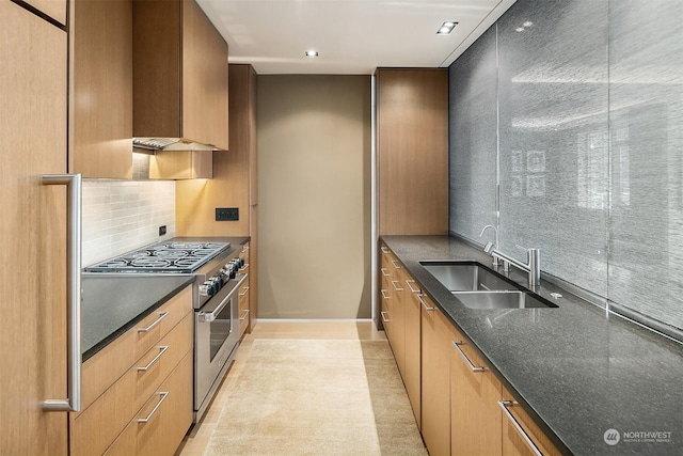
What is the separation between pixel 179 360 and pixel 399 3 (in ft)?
7.68

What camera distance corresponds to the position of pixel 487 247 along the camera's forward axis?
2.77 metres

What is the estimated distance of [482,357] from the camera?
1.38 metres

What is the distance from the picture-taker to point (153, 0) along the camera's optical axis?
8.95 feet

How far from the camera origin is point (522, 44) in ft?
9.09

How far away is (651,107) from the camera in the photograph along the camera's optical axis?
64.6 inches

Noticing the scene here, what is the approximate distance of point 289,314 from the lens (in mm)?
4980

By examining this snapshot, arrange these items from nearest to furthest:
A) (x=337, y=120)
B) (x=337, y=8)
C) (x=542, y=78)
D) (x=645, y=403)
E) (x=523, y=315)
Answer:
(x=645, y=403) → (x=523, y=315) → (x=542, y=78) → (x=337, y=8) → (x=337, y=120)

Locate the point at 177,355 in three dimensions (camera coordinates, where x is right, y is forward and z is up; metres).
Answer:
(-0.79, 2.37, -0.61)

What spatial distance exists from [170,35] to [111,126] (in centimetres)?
71

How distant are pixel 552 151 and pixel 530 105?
0.37m

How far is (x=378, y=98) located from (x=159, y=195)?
2102mm

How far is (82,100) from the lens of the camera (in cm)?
199

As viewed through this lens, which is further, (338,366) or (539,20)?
(338,366)

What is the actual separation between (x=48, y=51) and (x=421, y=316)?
1.98m

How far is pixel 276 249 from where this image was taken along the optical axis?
495 centimetres

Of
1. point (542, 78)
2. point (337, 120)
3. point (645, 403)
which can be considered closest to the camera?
point (645, 403)

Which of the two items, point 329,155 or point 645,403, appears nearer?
point 645,403

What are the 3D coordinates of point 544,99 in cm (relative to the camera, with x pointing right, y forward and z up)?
(103, 248, 65)

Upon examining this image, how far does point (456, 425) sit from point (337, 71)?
11.9ft

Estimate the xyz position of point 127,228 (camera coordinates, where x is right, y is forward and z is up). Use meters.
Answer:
(-1.43, 3.29, 0.00)

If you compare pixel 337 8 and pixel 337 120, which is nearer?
pixel 337 8

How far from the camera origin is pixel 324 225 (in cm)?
495
